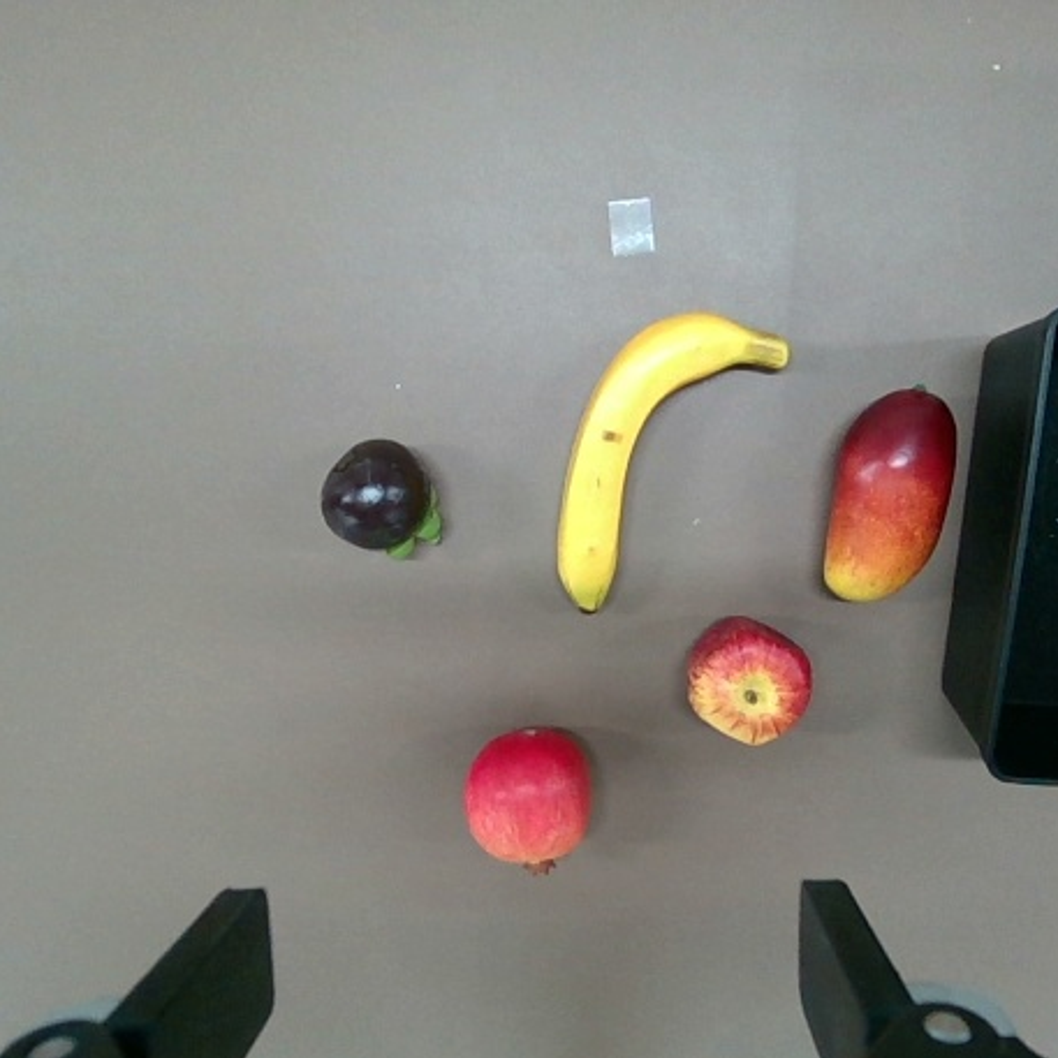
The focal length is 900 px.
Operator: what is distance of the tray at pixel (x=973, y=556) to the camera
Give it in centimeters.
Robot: Roughly 50.5 centimeters from the viewpoint.
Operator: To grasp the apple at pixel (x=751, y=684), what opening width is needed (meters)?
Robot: Around 0.070 meters, I'd say.
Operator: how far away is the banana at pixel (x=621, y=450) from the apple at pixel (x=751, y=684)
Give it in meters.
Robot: 0.147 meters or so.
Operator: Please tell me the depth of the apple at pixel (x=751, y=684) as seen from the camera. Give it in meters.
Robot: Around 0.491 meters.
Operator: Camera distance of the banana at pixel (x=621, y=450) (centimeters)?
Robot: Maybe 49.9 centimeters.
